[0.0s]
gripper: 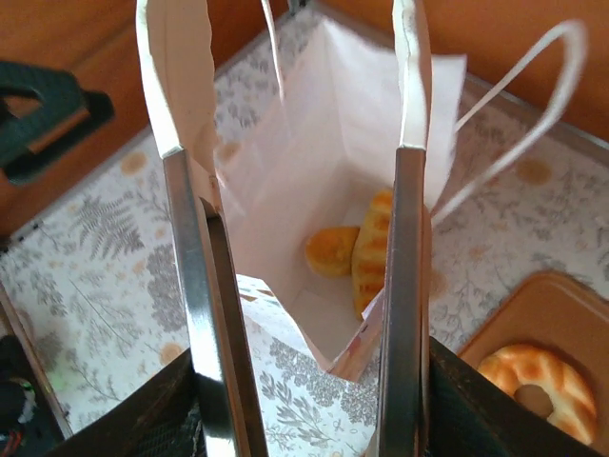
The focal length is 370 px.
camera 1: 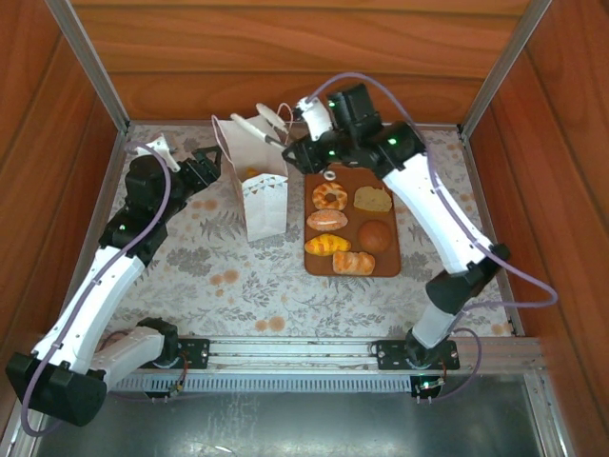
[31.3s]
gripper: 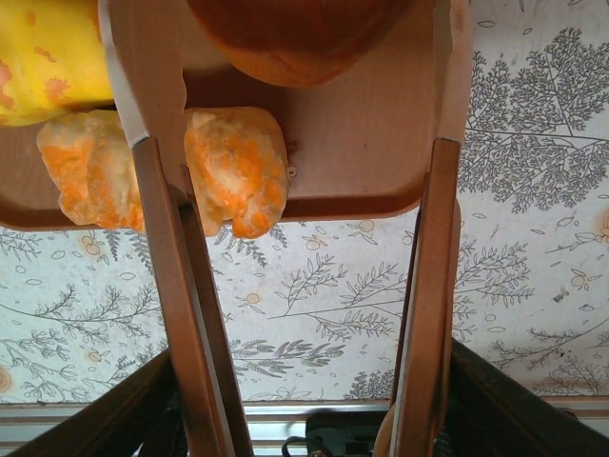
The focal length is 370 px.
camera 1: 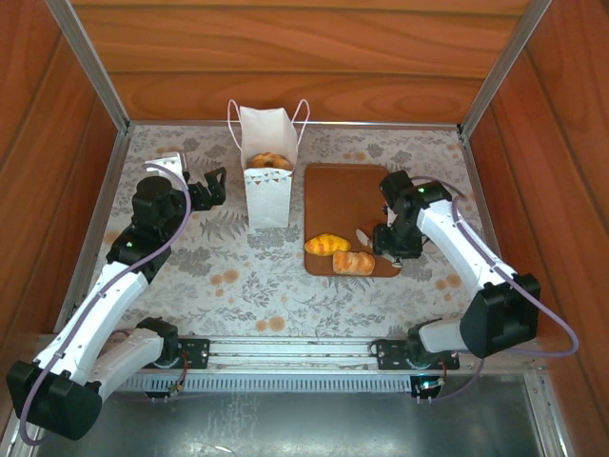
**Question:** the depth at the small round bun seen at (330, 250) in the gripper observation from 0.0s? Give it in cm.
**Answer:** Approximately 40.9 cm

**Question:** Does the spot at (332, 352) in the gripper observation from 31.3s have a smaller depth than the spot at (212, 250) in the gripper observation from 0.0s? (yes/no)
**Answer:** No

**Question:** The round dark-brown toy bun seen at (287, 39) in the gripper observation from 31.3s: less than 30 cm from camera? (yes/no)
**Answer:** Yes

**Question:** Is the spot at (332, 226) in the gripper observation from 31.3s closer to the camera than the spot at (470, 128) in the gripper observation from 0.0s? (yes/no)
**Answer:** Yes

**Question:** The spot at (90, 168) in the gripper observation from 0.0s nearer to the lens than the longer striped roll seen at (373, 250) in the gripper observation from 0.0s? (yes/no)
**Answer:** No

